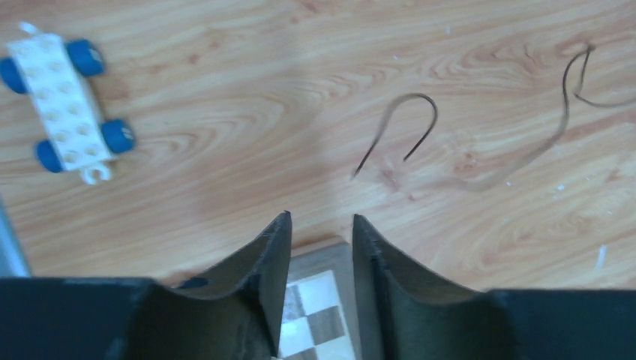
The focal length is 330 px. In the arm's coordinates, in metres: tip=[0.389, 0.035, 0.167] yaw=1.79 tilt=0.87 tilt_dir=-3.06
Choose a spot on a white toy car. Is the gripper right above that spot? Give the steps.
White toy car: at (67, 101)
Where the gripper would land: (293, 196)
Error right in the image ≈ -0.172 m
Error up in the image ≈ 0.074 m
Image right, in the arm's axes = (cos(yaw), sin(yaw)) = (cos(1.79), sin(1.79)) = (-0.217, 0.976)
Image up, in the arm's axes = (-sin(yaw), cos(yaw)) = (-0.976, -0.217)
Move = error right × image right + error up × image up = -0.172 × (-0.217, 0.976) + 0.074 × (-0.976, -0.217) = (-0.035, -0.184) m
New position = tip + move = (0.389, 0.035) + (-0.035, -0.184) = (0.354, -0.149) m
Distance to move = √((-0.035)² + (-0.184)²) = 0.187 m
Lined up (within 0.02 m)? 0.187 ≥ 0.02, so no
